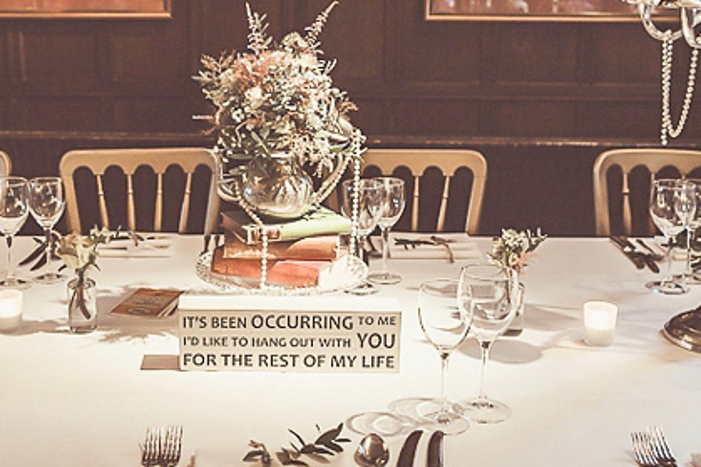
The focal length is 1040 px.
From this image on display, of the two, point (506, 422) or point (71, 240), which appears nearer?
point (506, 422)

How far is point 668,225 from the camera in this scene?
2.63 m

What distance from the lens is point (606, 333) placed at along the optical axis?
7.40 ft

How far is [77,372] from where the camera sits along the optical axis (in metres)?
2.02

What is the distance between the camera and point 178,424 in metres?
1.83

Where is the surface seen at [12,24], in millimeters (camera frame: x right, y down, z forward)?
(-1552, -956, 4593)

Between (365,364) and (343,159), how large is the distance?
0.64m

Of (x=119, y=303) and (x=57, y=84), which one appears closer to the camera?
(x=119, y=303)

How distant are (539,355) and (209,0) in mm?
2938

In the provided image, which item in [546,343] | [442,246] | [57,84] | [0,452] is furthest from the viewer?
[57,84]

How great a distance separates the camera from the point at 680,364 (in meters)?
2.17

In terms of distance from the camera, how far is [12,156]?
4.77 meters

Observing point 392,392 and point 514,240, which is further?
point 514,240

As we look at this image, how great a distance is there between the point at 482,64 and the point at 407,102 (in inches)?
15.1

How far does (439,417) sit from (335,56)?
3058 millimetres

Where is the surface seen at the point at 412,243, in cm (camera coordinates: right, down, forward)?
(17, 2, 295)

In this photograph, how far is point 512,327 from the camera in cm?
235

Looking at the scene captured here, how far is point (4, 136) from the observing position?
15.4 ft

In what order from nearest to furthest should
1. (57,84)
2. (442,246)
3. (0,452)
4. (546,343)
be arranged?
(0,452) → (546,343) → (442,246) → (57,84)

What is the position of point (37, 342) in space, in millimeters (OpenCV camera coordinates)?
(-659, 228, 2172)

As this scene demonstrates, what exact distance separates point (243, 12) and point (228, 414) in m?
3.10

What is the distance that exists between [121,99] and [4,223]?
7.75 ft

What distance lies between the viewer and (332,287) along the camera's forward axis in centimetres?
247
